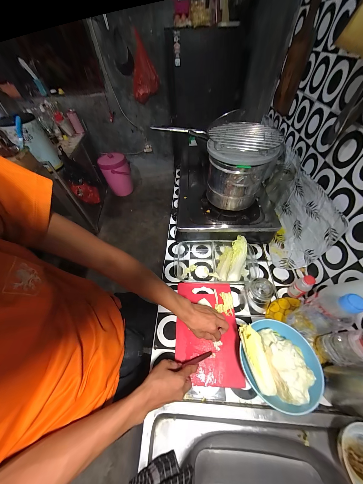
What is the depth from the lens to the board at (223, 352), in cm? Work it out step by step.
Edges: (210, 283), (210, 386)
Physical span across the view ≈ 31.4 cm
Span in the image = 386 − 283 = 103 px
Focal length ≈ 160 px
Depth = focal length × physical span ÷ span in the image = 160 × 31.4 ÷ 103 = 48.8 cm
